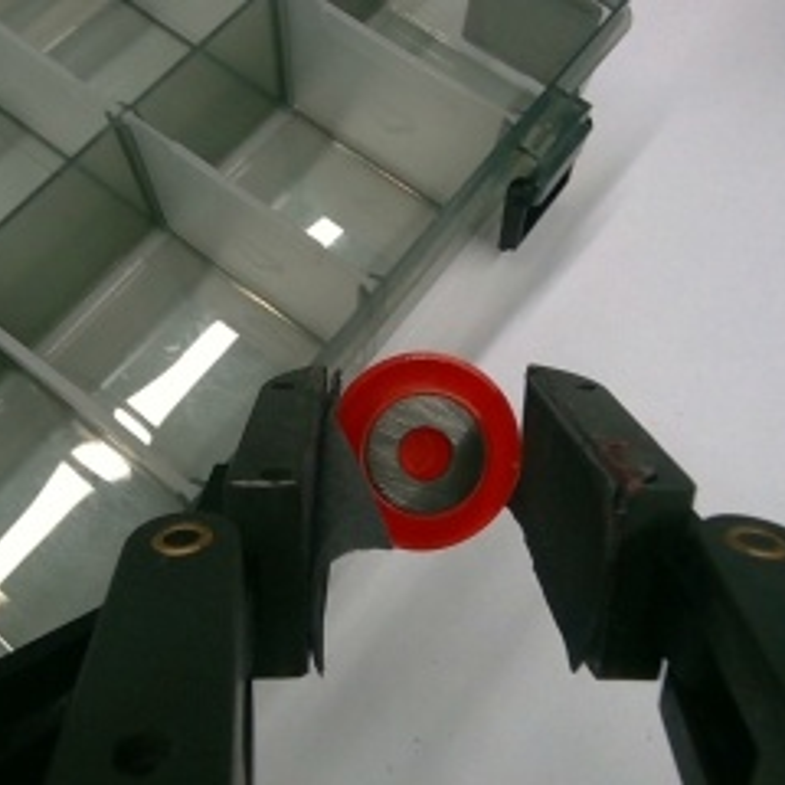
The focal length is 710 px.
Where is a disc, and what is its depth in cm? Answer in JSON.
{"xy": [426, 417], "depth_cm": 9.6}
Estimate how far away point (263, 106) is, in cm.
18.3
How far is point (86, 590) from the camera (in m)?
0.149
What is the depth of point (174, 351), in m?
0.167
